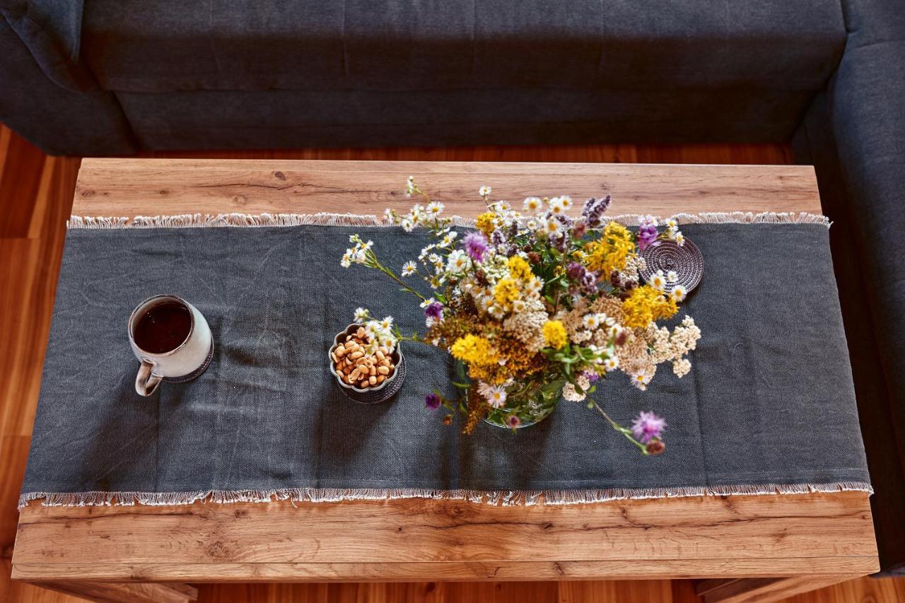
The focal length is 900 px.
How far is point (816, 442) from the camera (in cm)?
119.0
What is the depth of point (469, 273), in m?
0.977
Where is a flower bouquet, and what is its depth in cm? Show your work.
Pixel: (539, 308)
Opposite edges: (344, 259), (694, 346)
Size in pixels = sqrt((694 - 344)^2 + (346 - 259)^2) = 361 px
Real size: about 38.7 cm
Distance = focal length * real size / size in pixels = 900 * 38.7 / 361 = 96.5 cm
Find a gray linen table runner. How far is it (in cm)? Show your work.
Pixel: (400, 442)
Opposite edges: (45, 373), (850, 386)
Size in pixels = sqrt((850 - 45)^2 + (386 - 373)^2) = 805 px
Real size: about 107.2 cm
Distance = focal length * real size / size in pixels = 900 * 107.2 / 805 = 119.9 cm
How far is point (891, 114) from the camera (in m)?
1.520
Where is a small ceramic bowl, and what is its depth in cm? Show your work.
Pixel: (375, 390)
Opposite edges: (330, 346), (396, 394)
Size in pixels = sqrt((396 - 330)^2 + (394 - 346)^2) = 82 px
Real size: about 10.6 cm
Distance = focal length * real size / size in pixels = 900 * 10.6 / 82 = 116.3 cm
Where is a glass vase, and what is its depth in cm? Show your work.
Pixel: (527, 404)
Opposite edges: (485, 422), (565, 384)
Size in pixels = sqrt((565 - 485)^2 + (422 - 384)^2) = 89 px
Real size: about 10.5 cm
Distance = focal length * real size / size in pixels = 900 * 10.5 / 89 = 106.2 cm
